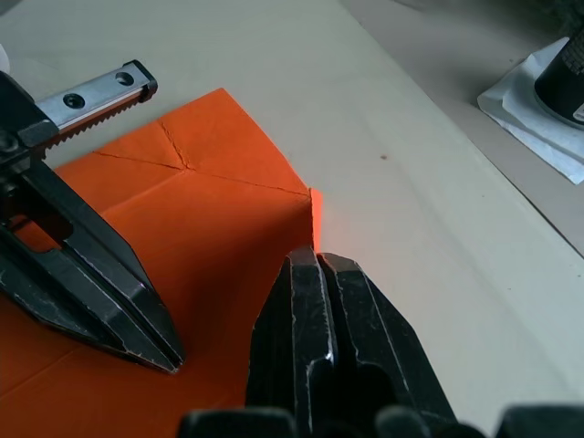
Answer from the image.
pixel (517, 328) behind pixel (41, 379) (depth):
3.8 cm
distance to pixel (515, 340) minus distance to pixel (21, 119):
4.5 cm
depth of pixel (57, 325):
10.0 cm
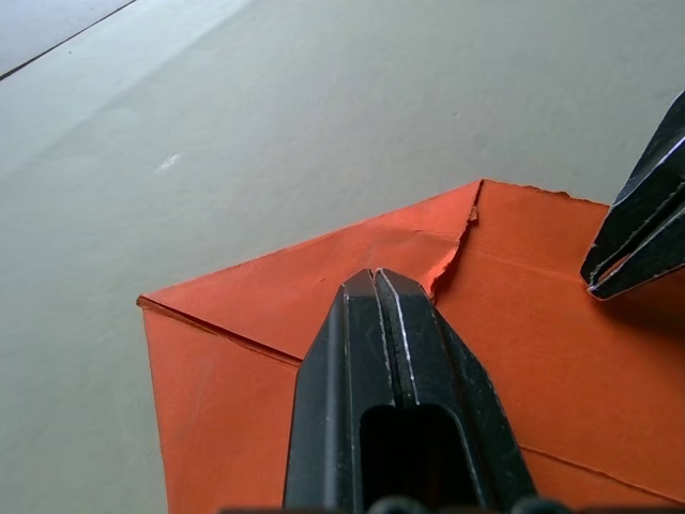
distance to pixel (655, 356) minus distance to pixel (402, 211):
-2.6 cm
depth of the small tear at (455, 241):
11.1 cm
